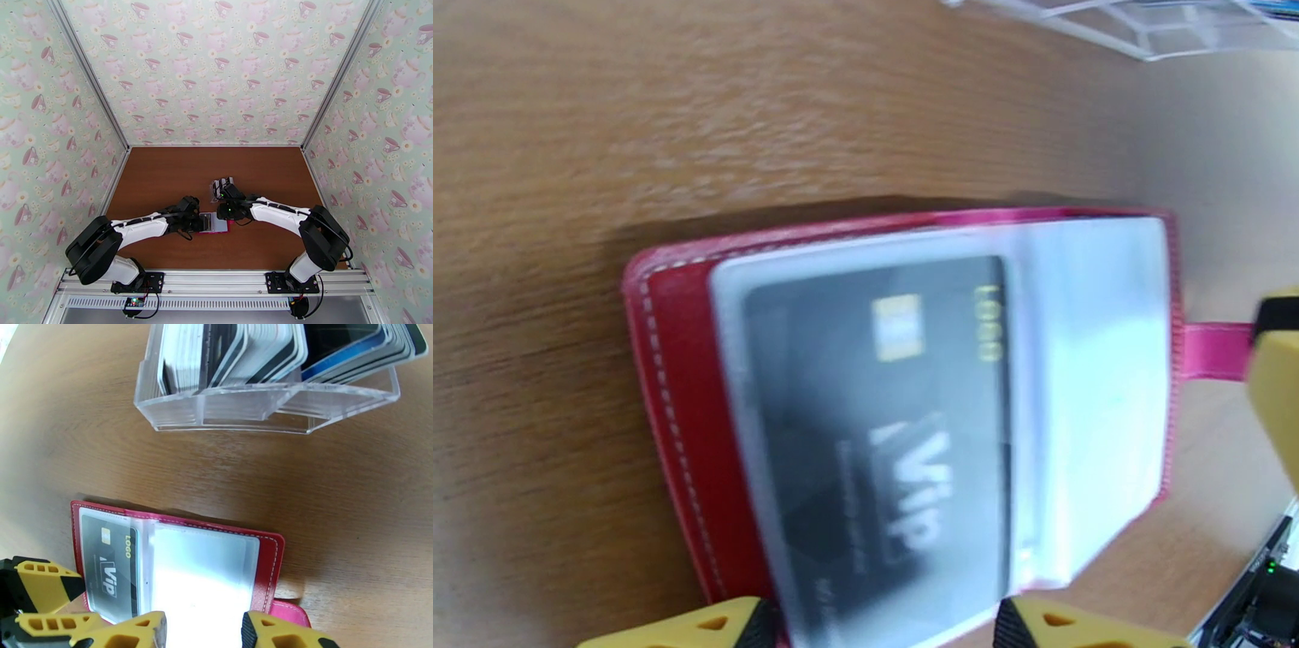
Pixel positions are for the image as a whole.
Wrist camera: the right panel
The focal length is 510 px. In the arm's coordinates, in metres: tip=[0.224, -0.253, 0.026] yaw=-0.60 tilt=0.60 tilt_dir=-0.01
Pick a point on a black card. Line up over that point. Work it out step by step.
Black card: at (892, 441)
Where the gripper would land: (896, 601)
Gap right in the image ~ -0.001 m
Gap up in the image ~ 0.035 m
Image right, in the arm's axes = (cos(yaw), sin(yaw)) = (cos(-0.60), sin(-0.60)) = (0.825, -0.565)
Image up, in the arm's axes = (-sin(yaw), cos(yaw)) = (0.565, 0.825)
Move = gap right * image right + gap up * image up = -0.001 * (0.825, -0.565) + 0.035 * (0.565, 0.825) = (0.019, 0.029) m
Target = tip + move = (0.224, -0.253) + (0.019, 0.029) = (0.243, -0.224) m
Length of the move = sqrt(0.019**2 + 0.029**2) = 0.035 m
Lined up to begin with (within 0.02 m)? 0.035 >= 0.02, so no
